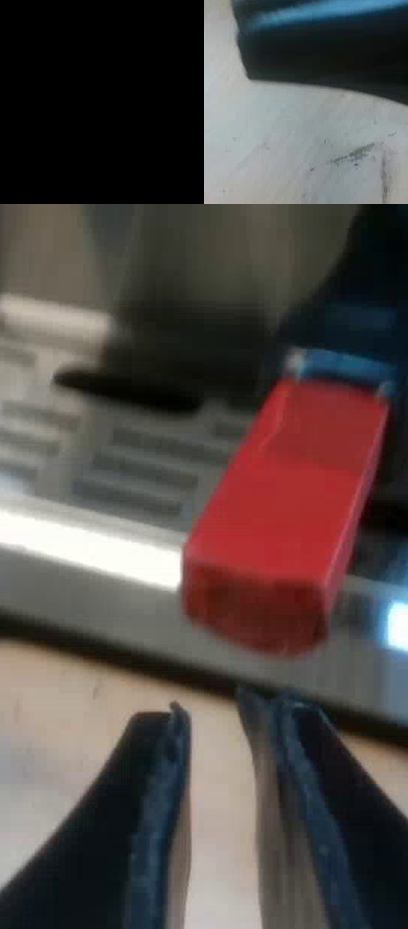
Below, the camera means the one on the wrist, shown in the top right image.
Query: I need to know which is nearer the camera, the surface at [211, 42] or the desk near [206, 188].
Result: Pretty sure it's the desk near [206, 188].
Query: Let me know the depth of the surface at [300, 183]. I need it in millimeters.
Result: Depth: 353 mm.
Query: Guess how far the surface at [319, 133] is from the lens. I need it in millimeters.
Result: Estimated at 382 mm.
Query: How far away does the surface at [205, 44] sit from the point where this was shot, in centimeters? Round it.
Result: 42 cm or so.
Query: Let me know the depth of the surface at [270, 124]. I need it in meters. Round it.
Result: The depth is 0.38 m.
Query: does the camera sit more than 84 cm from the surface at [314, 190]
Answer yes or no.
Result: no
